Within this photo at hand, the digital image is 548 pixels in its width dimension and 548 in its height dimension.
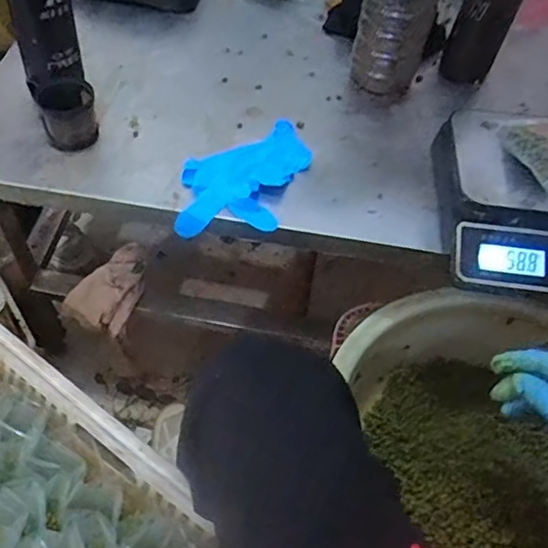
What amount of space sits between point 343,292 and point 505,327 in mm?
385

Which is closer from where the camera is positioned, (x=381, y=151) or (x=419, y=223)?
(x=419, y=223)

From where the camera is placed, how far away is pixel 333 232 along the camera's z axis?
0.597 meters

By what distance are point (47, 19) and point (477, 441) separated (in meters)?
0.673

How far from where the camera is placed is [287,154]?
0.644m

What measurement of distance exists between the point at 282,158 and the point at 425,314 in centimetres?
25.7

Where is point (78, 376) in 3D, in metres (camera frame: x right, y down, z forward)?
(-0.330, 0.174, 0.937)

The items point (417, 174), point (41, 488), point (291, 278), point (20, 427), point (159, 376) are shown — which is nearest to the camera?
point (41, 488)

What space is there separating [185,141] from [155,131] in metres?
0.039

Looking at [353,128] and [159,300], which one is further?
[159,300]

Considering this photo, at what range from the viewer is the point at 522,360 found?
0.503m

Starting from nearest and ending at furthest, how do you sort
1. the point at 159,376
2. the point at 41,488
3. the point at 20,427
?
1. the point at 41,488
2. the point at 20,427
3. the point at 159,376

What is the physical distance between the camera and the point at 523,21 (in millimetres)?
1036

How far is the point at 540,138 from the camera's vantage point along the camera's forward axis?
59.0cm

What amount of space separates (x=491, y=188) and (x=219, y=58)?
39.1 cm

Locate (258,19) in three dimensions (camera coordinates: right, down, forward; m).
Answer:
(-0.023, -0.350, 0.807)

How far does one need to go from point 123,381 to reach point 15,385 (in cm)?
30.7

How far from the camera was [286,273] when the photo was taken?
3.526 feet

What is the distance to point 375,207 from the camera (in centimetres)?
62.2

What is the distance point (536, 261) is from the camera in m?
0.568

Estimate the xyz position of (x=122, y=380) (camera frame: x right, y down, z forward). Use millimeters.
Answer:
(-251, 176, 924)

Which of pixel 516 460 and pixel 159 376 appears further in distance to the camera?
pixel 159 376

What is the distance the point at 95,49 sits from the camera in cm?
71.9
